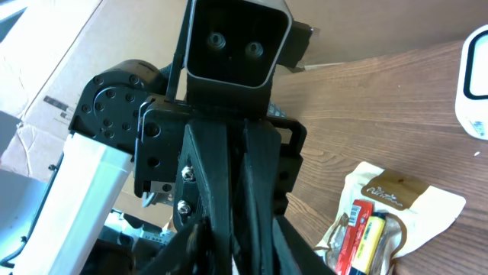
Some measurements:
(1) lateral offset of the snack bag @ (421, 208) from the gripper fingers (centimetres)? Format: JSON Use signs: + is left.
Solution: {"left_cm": -23.7}
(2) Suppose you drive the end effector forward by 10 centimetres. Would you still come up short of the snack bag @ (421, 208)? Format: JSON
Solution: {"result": true}
